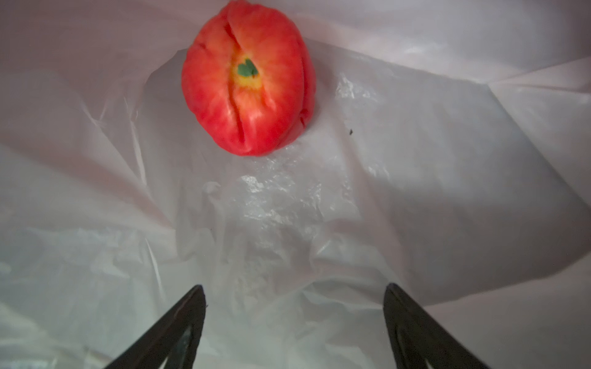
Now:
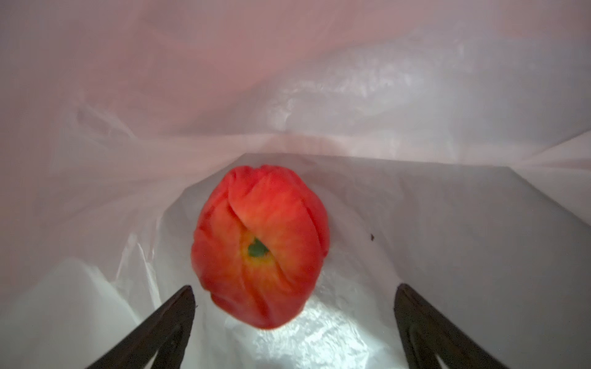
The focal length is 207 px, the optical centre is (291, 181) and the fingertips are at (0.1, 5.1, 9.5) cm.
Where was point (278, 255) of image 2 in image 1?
[265, 76]
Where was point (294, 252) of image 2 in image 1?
[280, 79]
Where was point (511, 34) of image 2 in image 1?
out of view
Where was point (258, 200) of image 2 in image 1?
[255, 24]
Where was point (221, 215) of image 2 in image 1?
[218, 30]
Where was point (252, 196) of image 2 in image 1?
[251, 18]
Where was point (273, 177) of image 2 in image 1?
[273, 11]
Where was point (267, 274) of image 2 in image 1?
[251, 93]
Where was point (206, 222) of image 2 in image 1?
[201, 37]
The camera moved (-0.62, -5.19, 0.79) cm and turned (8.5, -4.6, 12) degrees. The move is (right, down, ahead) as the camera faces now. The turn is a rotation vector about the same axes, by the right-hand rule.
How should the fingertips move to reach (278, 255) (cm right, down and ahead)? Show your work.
Same point in image 1: (265, 76)
Lens distortion: small, but non-square pixels can throw off triangulation
Depth ~ 8.2 cm
Right of the camera ~ -0.5 cm
Down from the camera ~ 2.7 cm
Offset = (right, down, depth) - fingertips = (-0.5, 2.7, 8.2) - (0.1, 5.1, 9.5) = (-0.6, -2.4, -1.3) cm
Between the fingers? no
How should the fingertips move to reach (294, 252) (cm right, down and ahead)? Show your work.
Same point in image 1: (280, 79)
Lens distortion: small, but non-square pixels can throw off triangulation
Depth ~ 8.2 cm
Right of the camera ~ 0.1 cm
Down from the camera ~ 2.6 cm
Offset = (right, down, depth) - fingertips = (0.1, 2.6, 8.2) - (0.1, 5.1, 9.5) = (0.0, -2.5, -1.3) cm
Between the fingers? no
